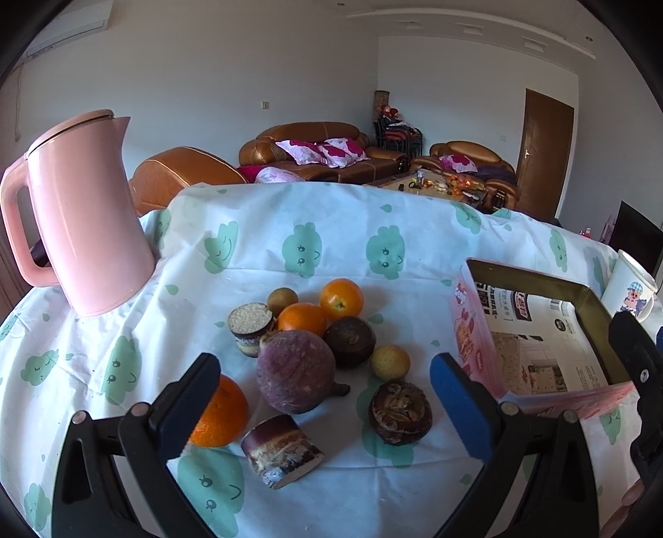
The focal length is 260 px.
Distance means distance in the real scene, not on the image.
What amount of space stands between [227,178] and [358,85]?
11.768ft

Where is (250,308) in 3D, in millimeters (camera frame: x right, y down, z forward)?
(-55, 19, 183)

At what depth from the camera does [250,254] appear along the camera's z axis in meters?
0.271

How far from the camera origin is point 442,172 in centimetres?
278.4

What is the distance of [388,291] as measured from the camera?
24.3 centimetres

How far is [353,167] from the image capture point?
2441 millimetres

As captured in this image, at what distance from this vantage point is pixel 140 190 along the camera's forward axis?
1.174 m

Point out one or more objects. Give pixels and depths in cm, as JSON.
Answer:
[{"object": "dark fruit", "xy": [350, 340], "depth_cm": 16.9}]

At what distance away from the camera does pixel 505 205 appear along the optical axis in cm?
249.3

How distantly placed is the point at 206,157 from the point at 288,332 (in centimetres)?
121.3

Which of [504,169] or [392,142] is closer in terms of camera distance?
[504,169]

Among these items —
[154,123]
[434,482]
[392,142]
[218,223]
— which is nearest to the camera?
[434,482]

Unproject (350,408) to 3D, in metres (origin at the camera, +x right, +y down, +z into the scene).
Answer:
(0.017, 0.080, 0.148)

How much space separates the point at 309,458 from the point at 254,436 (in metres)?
0.028

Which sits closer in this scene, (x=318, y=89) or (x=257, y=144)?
(x=257, y=144)

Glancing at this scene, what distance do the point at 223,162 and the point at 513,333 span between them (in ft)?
4.108

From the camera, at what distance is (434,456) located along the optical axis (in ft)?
0.380

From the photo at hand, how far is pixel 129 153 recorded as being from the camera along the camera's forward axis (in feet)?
4.584
